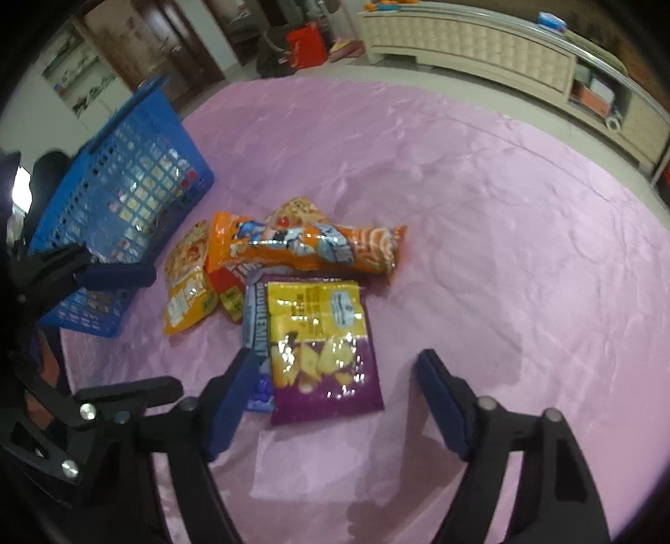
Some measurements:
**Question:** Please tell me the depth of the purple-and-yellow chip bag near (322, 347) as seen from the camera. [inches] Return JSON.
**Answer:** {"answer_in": 5.1}

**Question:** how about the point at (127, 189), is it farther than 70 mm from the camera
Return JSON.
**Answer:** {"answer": true}

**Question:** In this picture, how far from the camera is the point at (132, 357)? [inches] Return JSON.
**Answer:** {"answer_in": 7.6}

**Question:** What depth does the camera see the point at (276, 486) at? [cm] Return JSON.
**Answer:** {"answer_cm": 12.1}

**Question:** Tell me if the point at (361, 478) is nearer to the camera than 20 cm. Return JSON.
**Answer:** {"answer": true}

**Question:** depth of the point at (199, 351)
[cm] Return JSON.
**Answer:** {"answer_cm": 17.2}

